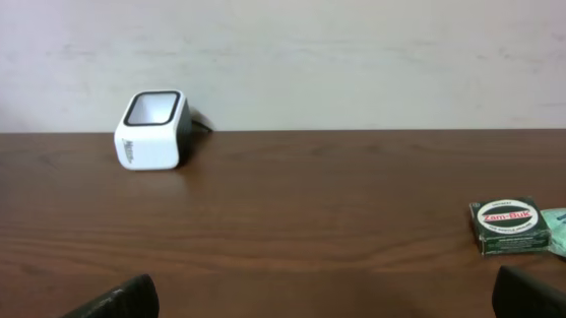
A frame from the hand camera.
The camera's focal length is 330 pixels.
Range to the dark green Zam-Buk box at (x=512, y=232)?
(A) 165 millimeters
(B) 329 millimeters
B
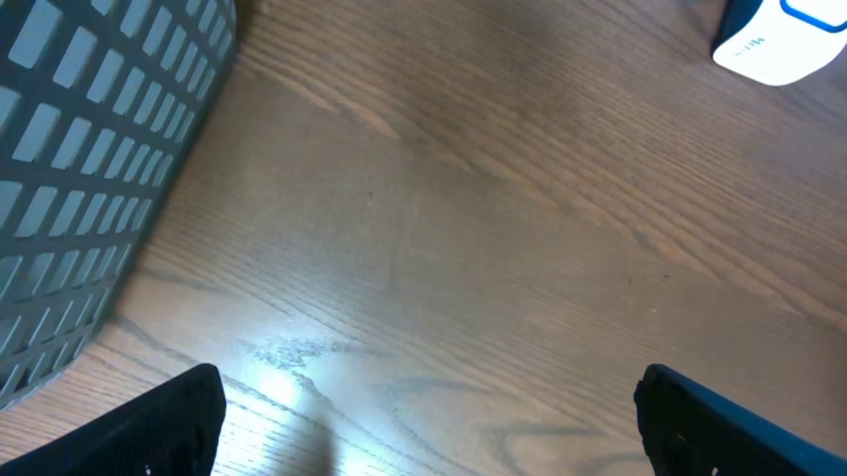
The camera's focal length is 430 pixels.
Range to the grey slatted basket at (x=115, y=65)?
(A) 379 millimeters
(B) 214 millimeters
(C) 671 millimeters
B
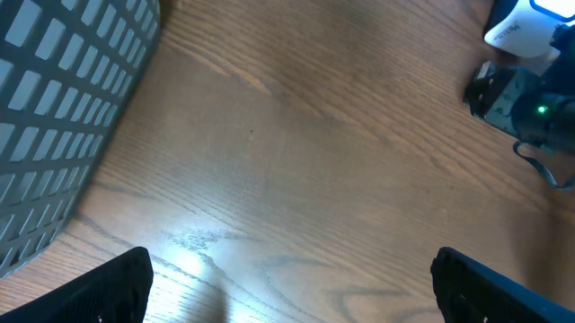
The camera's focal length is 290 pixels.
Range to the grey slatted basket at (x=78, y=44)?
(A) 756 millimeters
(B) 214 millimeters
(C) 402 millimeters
B
